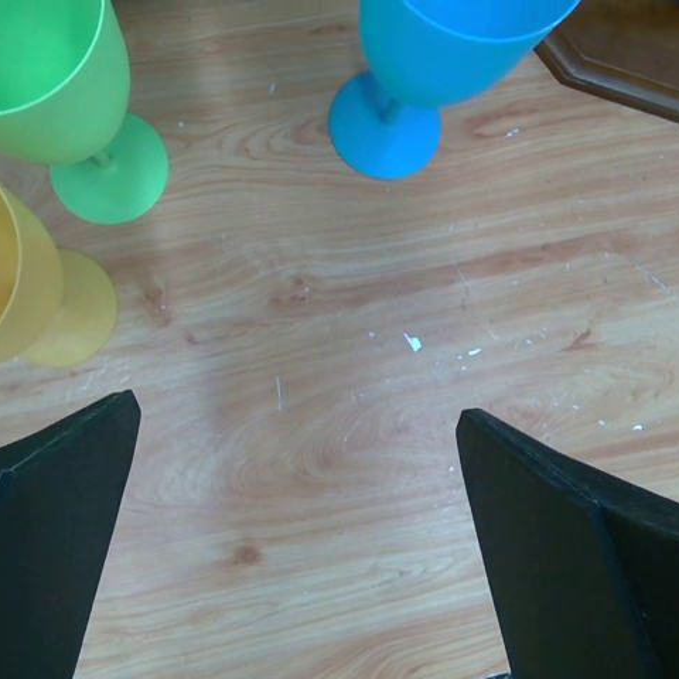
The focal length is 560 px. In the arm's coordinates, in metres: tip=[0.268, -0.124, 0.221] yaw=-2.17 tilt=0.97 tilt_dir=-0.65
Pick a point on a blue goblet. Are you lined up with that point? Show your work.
Blue goblet: at (436, 53)
Going straight down, the gripper lands at: (277, 402)
Offset right in the picture: about 0.055 m
Offset up in the picture: about 0.141 m
Picture right, in the arm's axes = (cos(yaw), sin(yaw)) = (cos(-2.17), sin(-2.17)) = (-0.564, -0.826)
Picture up, in the arm's axes = (-sin(yaw), cos(yaw)) = (0.826, -0.564)
Move = offset right * picture right + offset up * picture up = 0.055 * (-0.564, -0.826) + 0.141 * (0.826, -0.564) = (0.085, -0.125) m
Goal = tip + move = (0.268, -0.124) + (0.085, -0.125) = (0.353, -0.249) m
Distance to move = sqrt(0.085^2 + (-0.125)^2) = 0.151 m
Lined up (within 0.02 m)? 0.151 >= 0.02, so no
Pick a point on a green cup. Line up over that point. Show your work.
Green cup: at (27, 74)
Going straight down, the gripper lands at: (277, 402)
Offset right in the picture: about -0.129 m
Offset up in the picture: about 0.159 m
Picture right, in the arm's axes = (cos(yaw), sin(yaw)) = (cos(-2.17), sin(-2.17)) = (-0.564, -0.826)
Picture up, in the arm's axes = (-sin(yaw), cos(yaw)) = (0.826, -0.564)
Move = offset right * picture right + offset up * picture up = -0.129 * (-0.564, -0.826) + 0.159 * (0.826, -0.564) = (0.204, 0.017) m
Goal = tip + move = (0.268, -0.124) + (0.204, 0.017) = (0.472, -0.107) m
Distance to move = sqrt(0.204^2 + 0.017^2) = 0.205 m
Already lined up (within 0.02 m)? 0.205 >= 0.02, so no
